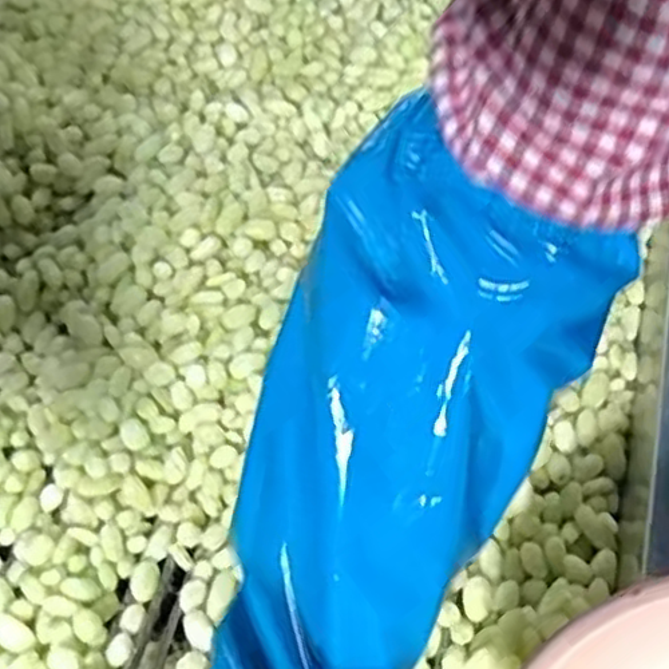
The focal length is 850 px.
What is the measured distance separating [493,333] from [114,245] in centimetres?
46.4

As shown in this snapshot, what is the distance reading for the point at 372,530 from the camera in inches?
13.84

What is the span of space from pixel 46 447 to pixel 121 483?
0.225 feet

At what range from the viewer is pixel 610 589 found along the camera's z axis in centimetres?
52.3

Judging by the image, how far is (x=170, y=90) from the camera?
82.5 cm

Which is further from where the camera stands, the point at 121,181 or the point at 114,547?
the point at 121,181

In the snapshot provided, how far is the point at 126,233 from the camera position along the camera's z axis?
0.719 metres

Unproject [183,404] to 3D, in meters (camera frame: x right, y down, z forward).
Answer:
(-0.109, 0.053, 0.638)

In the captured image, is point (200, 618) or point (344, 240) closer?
point (344, 240)

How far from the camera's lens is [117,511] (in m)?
0.607

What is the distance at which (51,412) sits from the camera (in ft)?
2.127

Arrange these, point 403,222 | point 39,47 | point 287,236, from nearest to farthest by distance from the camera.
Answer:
1. point 403,222
2. point 287,236
3. point 39,47

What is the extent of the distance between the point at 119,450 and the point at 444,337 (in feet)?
1.184

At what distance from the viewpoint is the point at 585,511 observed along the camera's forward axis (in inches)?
22.00

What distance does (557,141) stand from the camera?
0.941ft

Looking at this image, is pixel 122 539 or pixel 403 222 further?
pixel 122 539

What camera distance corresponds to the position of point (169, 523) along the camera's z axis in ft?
1.994

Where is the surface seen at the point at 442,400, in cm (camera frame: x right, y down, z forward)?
(4.4, 2.7, 34.2)

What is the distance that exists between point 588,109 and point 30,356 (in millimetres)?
545

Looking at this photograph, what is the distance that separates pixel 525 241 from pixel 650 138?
6.2cm

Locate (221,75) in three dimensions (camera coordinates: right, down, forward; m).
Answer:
(-0.103, -0.241, 0.837)

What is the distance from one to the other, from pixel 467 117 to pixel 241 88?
1.808 ft

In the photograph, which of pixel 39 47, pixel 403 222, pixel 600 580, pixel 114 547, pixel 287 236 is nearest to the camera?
pixel 403 222
